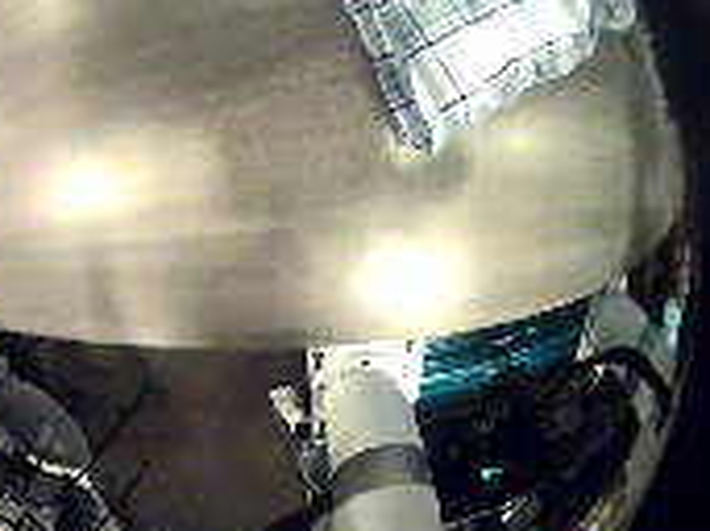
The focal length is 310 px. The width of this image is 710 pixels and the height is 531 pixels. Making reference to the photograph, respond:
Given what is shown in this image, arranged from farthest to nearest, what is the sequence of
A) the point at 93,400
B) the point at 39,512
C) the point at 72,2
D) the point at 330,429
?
1. the point at 93,400
2. the point at 39,512
3. the point at 330,429
4. the point at 72,2

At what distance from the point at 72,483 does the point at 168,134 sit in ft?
4.836

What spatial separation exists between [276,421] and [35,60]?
1499 millimetres

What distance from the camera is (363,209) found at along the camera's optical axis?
9.00 inches

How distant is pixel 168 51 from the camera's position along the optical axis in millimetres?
152

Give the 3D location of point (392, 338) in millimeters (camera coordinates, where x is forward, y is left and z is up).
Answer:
(278, -33, -57)

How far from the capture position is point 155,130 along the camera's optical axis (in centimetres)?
16.7

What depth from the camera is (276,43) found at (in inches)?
6.81

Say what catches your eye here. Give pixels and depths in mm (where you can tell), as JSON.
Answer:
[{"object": "table", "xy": [105, 155], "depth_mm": 161}, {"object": "checked garment", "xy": [479, 10]}]

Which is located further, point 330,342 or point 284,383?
point 284,383

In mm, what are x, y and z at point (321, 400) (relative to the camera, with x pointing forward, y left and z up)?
(387, 28, -162)

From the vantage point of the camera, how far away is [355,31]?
18.5cm

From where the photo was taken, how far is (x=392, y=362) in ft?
1.273

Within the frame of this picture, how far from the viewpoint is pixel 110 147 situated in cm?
16.0

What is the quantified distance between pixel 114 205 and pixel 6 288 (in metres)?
0.171

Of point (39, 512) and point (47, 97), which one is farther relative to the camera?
point (39, 512)

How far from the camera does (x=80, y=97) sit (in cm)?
13.9

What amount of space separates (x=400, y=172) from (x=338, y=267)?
0.256 ft
